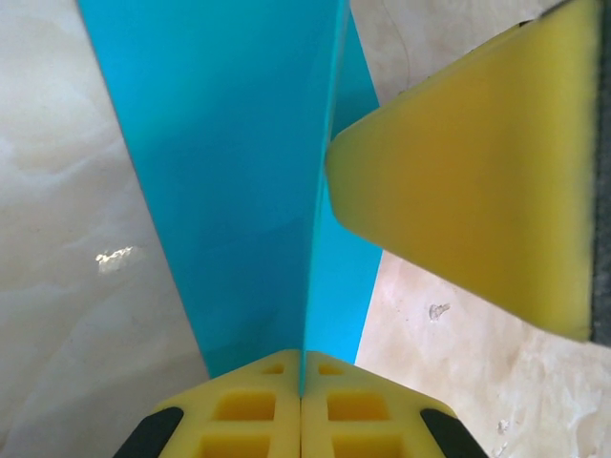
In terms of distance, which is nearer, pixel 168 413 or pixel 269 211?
pixel 168 413

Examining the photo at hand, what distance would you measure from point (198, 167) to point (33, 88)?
3.7 centimetres

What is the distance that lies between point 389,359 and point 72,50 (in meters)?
0.13

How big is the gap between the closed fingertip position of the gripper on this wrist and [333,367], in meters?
0.02

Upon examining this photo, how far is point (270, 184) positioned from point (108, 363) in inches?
2.35

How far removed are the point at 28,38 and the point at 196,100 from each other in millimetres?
36

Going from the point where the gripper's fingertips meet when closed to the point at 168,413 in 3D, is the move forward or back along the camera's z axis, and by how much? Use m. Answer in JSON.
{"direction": "back", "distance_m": 0.032}

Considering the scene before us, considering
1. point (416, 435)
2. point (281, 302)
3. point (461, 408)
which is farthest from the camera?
point (461, 408)

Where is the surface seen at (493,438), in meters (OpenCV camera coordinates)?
(0.086, 0.092, 0.165)

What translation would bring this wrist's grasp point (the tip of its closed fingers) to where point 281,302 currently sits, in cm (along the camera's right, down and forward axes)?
(-0.6, -1.5, 1.0)

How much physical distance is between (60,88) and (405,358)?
0.13 meters

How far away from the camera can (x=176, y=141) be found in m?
0.09

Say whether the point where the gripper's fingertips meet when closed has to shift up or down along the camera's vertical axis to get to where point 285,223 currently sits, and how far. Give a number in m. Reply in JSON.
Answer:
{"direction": "up", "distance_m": 0.037}

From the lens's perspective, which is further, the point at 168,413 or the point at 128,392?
the point at 128,392

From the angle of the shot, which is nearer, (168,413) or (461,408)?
(168,413)

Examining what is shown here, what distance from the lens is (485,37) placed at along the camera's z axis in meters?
0.20

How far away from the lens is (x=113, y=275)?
0.08 metres

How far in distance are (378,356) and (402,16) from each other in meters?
0.14

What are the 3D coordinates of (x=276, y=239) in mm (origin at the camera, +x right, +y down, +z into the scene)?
(-6, 2, 106)

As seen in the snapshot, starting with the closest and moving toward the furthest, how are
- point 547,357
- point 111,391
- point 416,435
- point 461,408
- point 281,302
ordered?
point 416,435, point 111,391, point 281,302, point 461,408, point 547,357

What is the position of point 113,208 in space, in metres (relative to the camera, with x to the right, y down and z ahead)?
(-0.042, -0.005, 0.085)

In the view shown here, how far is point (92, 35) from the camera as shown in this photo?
3.33 inches

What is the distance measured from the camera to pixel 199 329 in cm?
9.3

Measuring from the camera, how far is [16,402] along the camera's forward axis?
72 millimetres

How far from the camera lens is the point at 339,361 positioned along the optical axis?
83 mm

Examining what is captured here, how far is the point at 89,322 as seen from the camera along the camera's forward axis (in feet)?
0.26

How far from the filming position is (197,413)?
62mm
